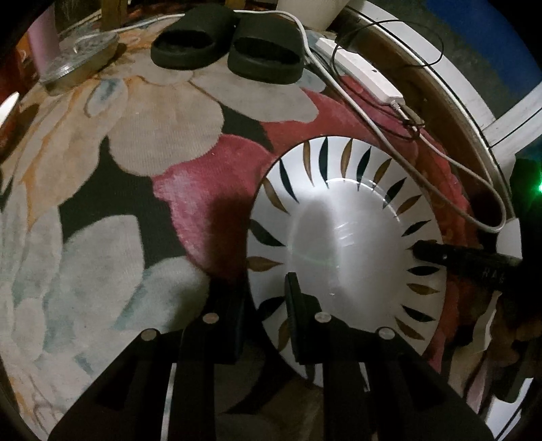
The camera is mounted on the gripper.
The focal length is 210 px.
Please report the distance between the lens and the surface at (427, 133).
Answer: 32 centimetres
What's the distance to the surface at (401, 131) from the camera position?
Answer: 27 centimetres
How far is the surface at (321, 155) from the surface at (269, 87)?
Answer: 12 centimetres
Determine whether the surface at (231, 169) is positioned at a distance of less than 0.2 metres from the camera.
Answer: yep
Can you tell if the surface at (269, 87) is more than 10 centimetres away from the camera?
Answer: yep
